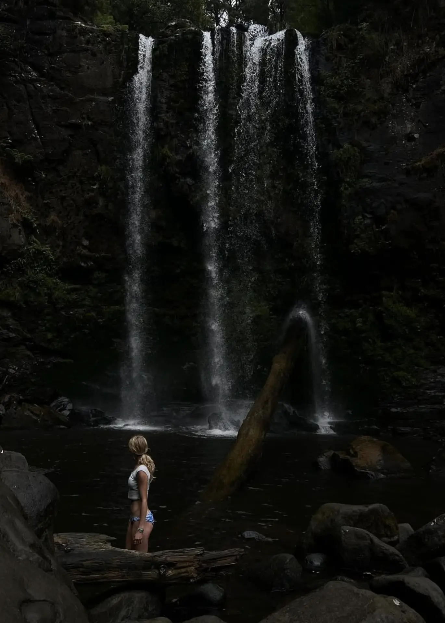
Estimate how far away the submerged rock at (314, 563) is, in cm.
665.2
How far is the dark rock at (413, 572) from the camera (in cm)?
614.1
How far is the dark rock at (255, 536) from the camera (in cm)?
739.8
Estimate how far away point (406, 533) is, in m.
7.375
